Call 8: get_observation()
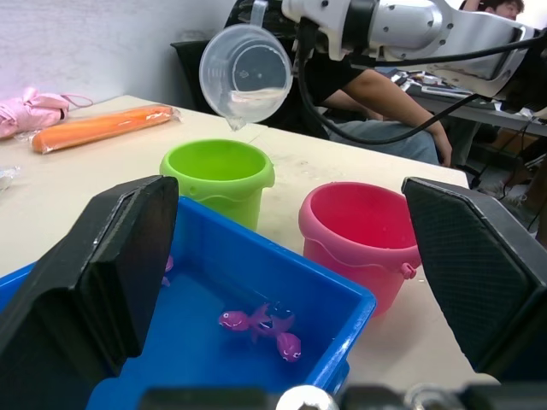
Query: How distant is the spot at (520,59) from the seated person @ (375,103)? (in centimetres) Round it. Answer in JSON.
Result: {"answer_cm": 67}
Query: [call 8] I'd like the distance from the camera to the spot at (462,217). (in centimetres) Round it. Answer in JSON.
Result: {"answer_cm": 7}
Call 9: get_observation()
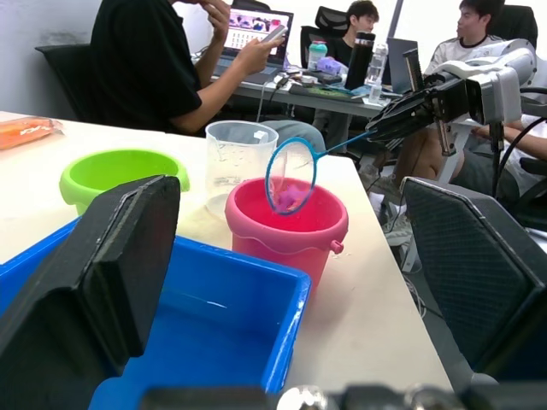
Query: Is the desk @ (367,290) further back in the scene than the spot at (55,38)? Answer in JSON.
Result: {"answer": false}
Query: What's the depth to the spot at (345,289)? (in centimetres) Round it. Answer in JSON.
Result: {"answer_cm": 34}
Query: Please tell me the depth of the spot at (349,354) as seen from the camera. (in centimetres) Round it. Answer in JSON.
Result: {"answer_cm": 27}
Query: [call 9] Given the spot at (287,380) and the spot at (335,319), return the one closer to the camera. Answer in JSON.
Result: {"answer": "spot at (287,380)"}
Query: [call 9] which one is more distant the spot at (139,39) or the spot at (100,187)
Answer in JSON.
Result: {"answer": "spot at (139,39)"}
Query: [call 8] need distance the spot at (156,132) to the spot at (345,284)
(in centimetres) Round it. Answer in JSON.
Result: {"answer_cm": 54}
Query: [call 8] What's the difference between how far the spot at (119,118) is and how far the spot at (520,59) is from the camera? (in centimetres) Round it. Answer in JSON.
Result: {"answer_cm": 36}
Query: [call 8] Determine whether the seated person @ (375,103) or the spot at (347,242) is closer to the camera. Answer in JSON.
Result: {"answer": "spot at (347,242)"}
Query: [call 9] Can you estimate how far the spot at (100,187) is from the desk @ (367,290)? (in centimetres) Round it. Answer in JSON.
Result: {"answer_cm": 30}
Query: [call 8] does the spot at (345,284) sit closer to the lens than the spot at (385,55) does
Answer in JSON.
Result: {"answer": true}
